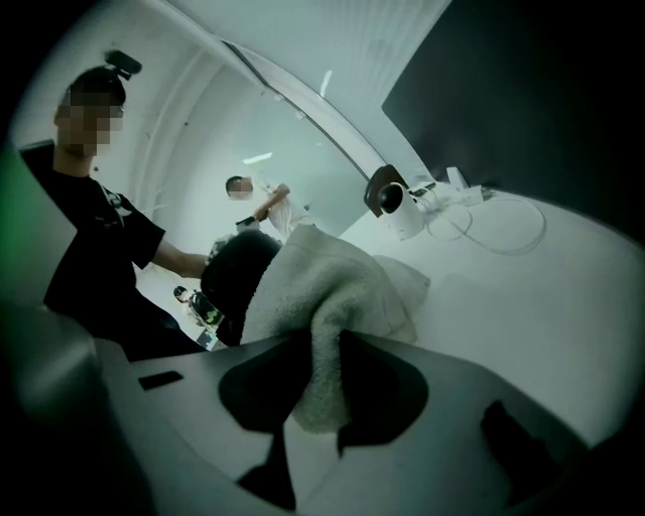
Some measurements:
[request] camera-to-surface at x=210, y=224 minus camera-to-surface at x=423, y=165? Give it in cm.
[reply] About 171.3 cm further away.
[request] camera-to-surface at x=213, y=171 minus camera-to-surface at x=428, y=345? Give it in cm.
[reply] About 168.9 cm further away.
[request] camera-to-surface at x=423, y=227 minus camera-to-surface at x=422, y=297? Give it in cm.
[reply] About 10.3 cm further away.
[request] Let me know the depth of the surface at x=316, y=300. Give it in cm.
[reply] 9.8 cm.
